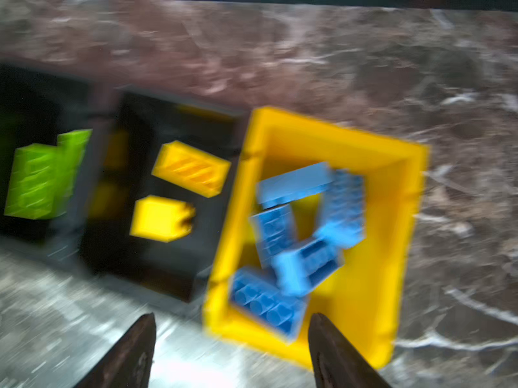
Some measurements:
On the horizontal axis of the image, the gripper is positioned relative to the yellow bin near (289, 140) on the left.
As seen in the photo, from the gripper the outer black bin near (166, 270) is off to the left.
The side of the image the outer black bin near (166, 270) must move toward to reach the blue brick near (305, 182) is the right.
Considering only the image's vertical axis, the way the blue brick near (305, 182) lies from the outer black bin near (166, 270) is up.
